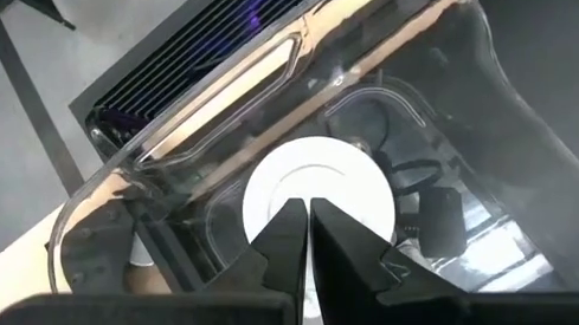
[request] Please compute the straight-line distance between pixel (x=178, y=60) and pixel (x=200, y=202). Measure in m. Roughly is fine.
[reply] Approximately 0.42 m
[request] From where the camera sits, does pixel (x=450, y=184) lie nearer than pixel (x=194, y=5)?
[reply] Yep
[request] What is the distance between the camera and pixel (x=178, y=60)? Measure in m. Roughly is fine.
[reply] Approximately 0.59 m
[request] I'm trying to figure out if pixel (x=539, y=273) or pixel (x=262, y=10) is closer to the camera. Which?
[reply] Pixel (x=539, y=273)
